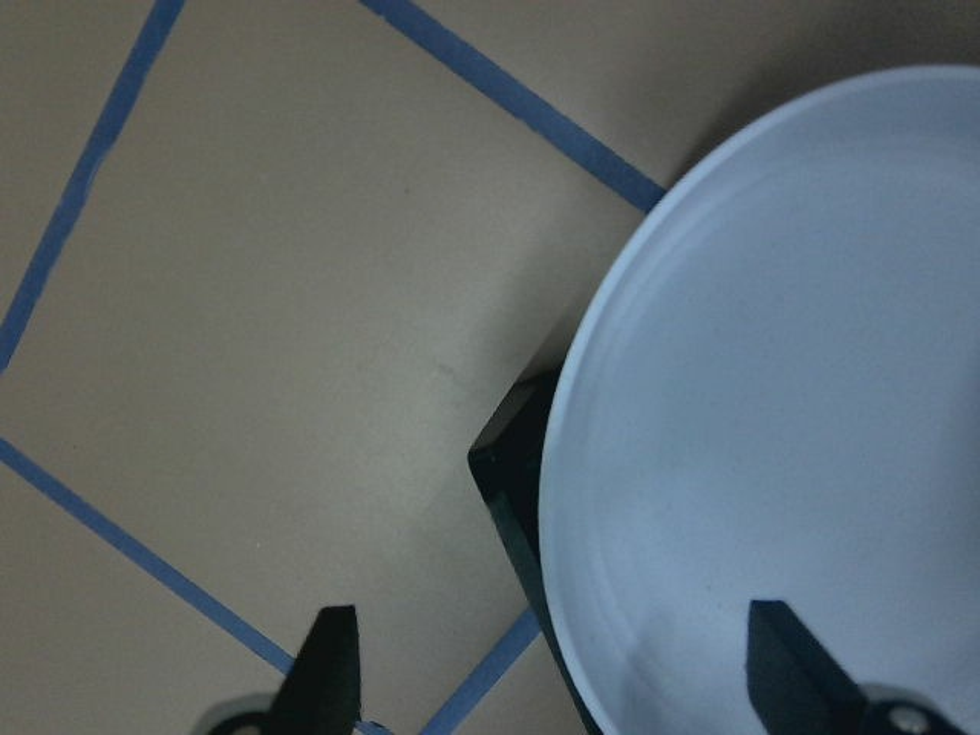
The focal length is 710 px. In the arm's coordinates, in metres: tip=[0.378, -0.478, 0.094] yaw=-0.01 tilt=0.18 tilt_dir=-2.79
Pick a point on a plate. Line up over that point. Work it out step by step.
Plate: at (763, 427)
Where the gripper would land: (549, 624)
Offset right in the picture ≈ 0.056 m
Offset up in the picture ≈ 0.031 m
Picture right, in the arm's axes = (cos(yaw), sin(yaw)) = (cos(-0.01), sin(-0.01)) = (1.000, -0.010)
Picture up, in the arm's axes = (-sin(yaw), cos(yaw)) = (0.010, 1.000)
Move = offset right × picture right + offset up × picture up = 0.056 × (1.000, -0.010) + 0.031 × (0.010, 1.000) = (0.056, 0.030) m
Goal = tip + move = (0.378, -0.478) + (0.056, 0.030) = (0.434, -0.448) m
Distance to move = √(0.056² + 0.030²) = 0.064 m
Lined up before the move (within 0.02 m)? 0.064 ≥ 0.02, so no
